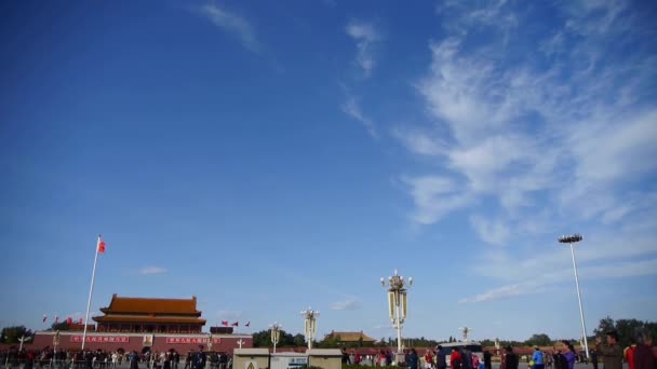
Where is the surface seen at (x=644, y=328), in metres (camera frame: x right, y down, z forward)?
(4.65, 2.12, 6.60)

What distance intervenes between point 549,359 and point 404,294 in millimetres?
11011

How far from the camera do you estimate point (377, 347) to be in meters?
65.2

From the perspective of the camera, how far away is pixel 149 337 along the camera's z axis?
47.7 metres

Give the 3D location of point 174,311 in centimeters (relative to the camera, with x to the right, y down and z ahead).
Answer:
(-1845, 1521, 5369)

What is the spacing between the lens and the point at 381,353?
26625 millimetres

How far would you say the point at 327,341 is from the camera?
67812 millimetres

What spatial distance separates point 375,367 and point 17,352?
24.0 meters

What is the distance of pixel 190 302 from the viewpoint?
5619 centimetres

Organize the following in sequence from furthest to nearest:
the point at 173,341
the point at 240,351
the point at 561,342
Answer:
the point at 173,341, the point at 240,351, the point at 561,342

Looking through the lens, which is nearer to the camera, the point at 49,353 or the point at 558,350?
the point at 558,350

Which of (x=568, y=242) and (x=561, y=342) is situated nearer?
(x=561, y=342)

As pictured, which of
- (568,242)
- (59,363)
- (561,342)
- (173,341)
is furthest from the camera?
(173,341)

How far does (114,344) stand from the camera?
47219 millimetres

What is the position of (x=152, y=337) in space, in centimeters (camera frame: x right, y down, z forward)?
(-1773, 1544, 4525)

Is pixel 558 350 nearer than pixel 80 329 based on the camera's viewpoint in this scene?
Yes

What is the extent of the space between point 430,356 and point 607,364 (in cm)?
1838

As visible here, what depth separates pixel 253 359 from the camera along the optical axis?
14992mm

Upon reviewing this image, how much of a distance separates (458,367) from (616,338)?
649 cm

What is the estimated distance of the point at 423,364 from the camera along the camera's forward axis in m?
35.2

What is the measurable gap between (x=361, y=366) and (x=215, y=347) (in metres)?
37.3

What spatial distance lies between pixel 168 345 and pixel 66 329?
1061cm

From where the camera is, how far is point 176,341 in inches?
1922
